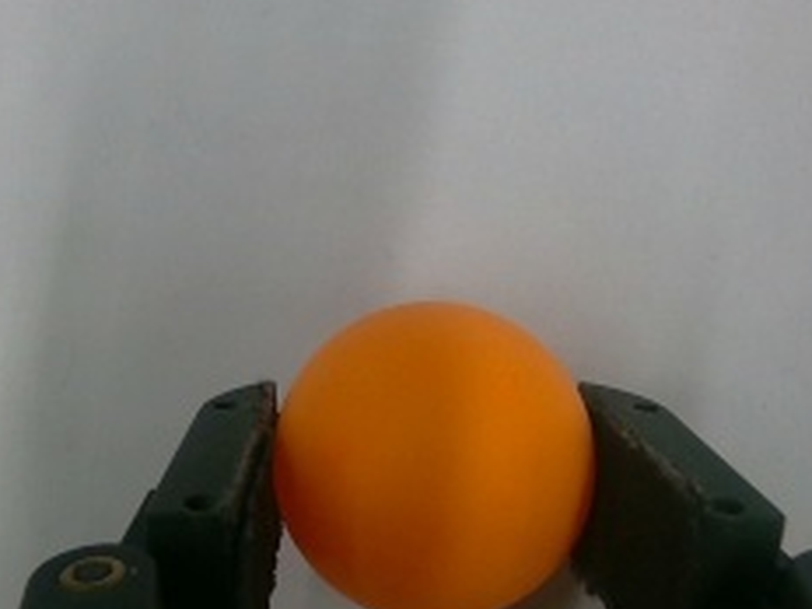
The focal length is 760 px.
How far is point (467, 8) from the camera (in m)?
0.11
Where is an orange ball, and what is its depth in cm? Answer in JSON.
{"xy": [435, 435], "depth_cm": 7.1}
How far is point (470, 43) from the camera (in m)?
0.11
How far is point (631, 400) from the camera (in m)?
0.10
